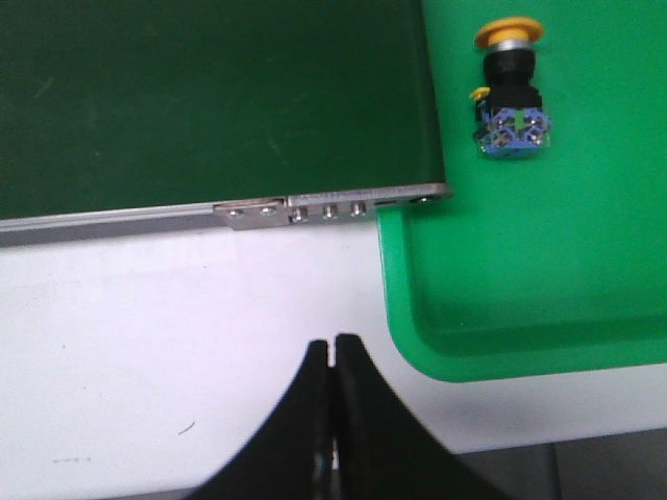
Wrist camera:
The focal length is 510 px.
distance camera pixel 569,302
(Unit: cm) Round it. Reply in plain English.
From the viewpoint of this photo, pixel 569,302 is 30 centimetres away.
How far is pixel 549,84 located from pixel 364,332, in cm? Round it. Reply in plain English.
The actual distance between pixel 549,84 and pixel 364,332 is close to 19 centimetres.
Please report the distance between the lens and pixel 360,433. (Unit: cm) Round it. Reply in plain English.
The camera sees pixel 360,433 at a depth of 8 centimetres.
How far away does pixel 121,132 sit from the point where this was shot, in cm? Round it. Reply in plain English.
Measured from the camera, pixel 121,132 is 24 centimetres away.
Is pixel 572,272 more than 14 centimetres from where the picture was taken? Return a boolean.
True
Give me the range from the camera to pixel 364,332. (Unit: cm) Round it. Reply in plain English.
The range from the camera to pixel 364,332 is 30 centimetres.
